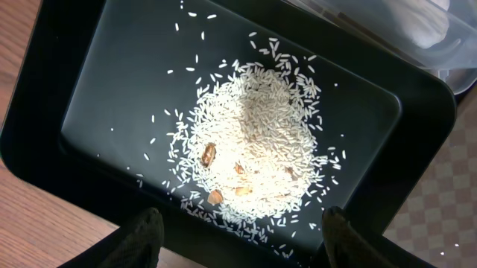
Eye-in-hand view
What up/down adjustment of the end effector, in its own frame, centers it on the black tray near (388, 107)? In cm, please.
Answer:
up 0.7 cm
